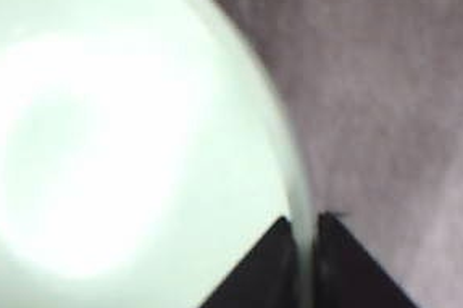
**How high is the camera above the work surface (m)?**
0.171m

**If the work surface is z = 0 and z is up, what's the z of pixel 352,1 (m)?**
0.000m

